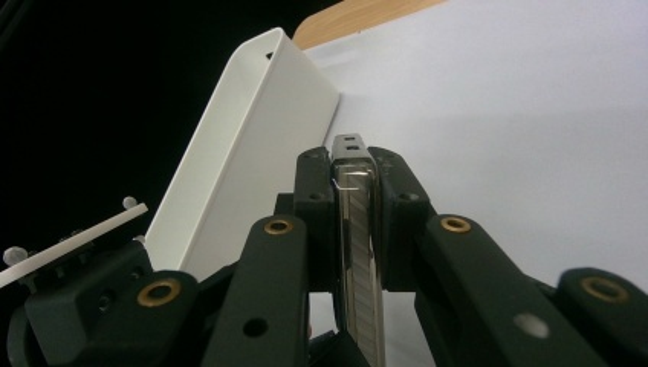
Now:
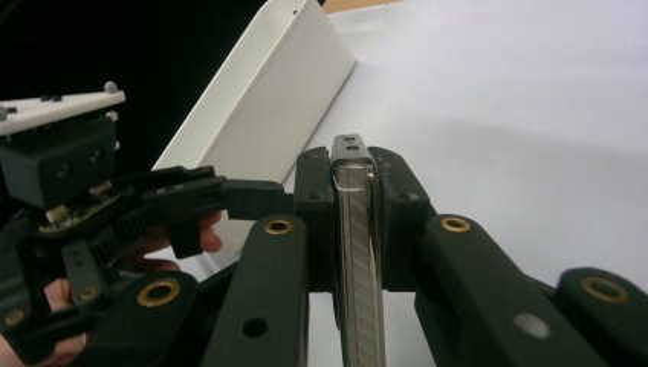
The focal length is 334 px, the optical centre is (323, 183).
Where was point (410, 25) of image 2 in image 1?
[390, 48]
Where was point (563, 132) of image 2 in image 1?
[600, 131]
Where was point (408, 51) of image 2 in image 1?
[395, 74]
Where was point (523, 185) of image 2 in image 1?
[572, 199]
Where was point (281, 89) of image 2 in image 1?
[270, 136]
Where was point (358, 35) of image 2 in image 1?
[337, 67]
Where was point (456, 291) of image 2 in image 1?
on the gripper
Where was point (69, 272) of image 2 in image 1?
out of view
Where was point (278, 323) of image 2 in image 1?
on the gripper
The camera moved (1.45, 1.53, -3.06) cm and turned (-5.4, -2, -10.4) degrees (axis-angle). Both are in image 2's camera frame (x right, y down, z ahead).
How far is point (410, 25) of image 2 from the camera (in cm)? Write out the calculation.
Same point in image 1: (390, 48)
Lens distortion: small
Without the rotation = (390, 48) rotated by (5.4, 2, 10.4) degrees = (433, 25)
Parallax in x = 433 - 410 = 23 px
Pixels from centre = 433 - 323 = 110 px
Depth = (focal length * move right - pixels from centre * move ahead) / parallax = (334 * 1.45 - 110 * (-3.06)) / 23 = (484.3 - (-336.6)) / 23 = 820.9 / 23 = 35.7 cm
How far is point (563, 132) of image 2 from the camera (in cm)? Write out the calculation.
Same point in image 1: (600, 131)
Lens distortion: small
Without the rotation = (600, 131) rotated by (5.4, 2, 10.4) degrees = (632, 151)
Parallax in x = 632 - 563 = 69 px
Pixels from centre = 632 - 323 = 309 px
Depth = (focal length * move right - pixels from centre * move ahead) / parallax = (334 * 1.45 - 309 * (-3.06)) / 69 = (484.3 - (-945.54)) / 69 = 1429.84 / 69 = 20.7 cm
